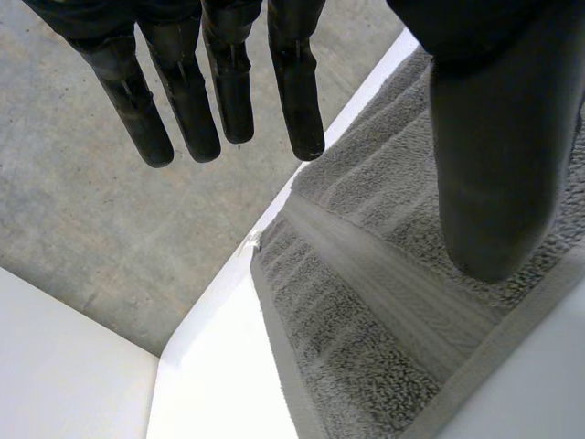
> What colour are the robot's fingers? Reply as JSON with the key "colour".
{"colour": "black"}
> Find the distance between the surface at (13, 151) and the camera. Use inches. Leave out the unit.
20.1
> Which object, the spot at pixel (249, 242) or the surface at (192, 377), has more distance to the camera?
spot at pixel (249, 242)
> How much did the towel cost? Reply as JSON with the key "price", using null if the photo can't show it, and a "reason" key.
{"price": null, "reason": "The photo does not show what the towel cost."}
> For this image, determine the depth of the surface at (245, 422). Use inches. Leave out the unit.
10.1
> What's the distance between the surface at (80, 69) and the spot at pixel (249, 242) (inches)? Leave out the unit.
14.1
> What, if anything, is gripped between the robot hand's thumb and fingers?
Nothing is gripped.
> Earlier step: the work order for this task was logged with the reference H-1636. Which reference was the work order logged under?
The work order was logged under H-1636.
